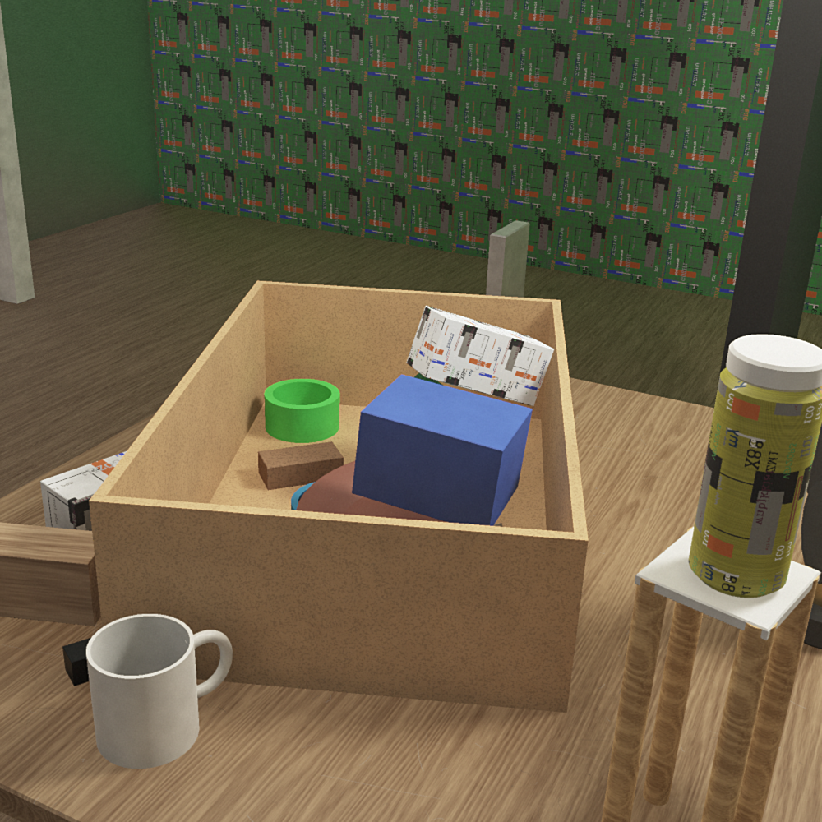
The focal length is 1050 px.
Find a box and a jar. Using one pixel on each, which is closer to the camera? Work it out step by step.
Box: pixel (479, 356), depth ≈ 115.1 cm
Jar: pixel (757, 464), depth ≈ 59.5 cm
Compare the depths: 59.5 < 115.1
Answer: jar
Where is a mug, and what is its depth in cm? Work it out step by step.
Position in the image: (151, 702)
Edges: (155, 614), (171, 760)
Size in the image = √((171 − 155)² + (760 − 614)²) = 147 px
True size ≈ 11.4 cm
Depth = focal length × true size / size in the image = 1050 × 11.4 / 147 = 81.4 cm
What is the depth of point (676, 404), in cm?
149.0
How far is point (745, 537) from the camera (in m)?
0.614
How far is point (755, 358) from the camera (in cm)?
58.2
